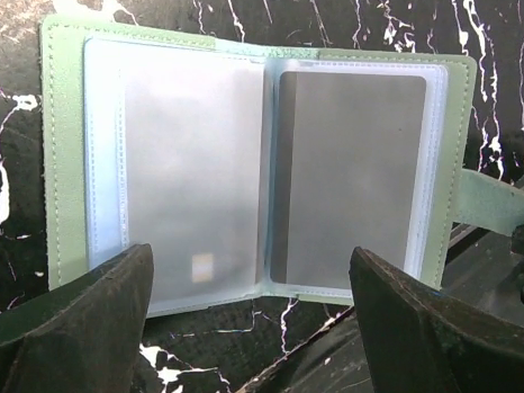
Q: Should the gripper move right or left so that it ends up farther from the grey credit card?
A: left
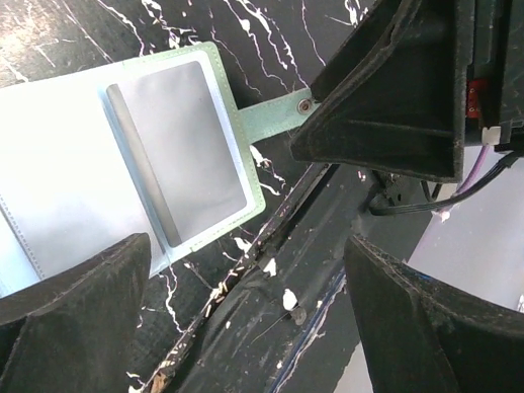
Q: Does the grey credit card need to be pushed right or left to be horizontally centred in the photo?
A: right
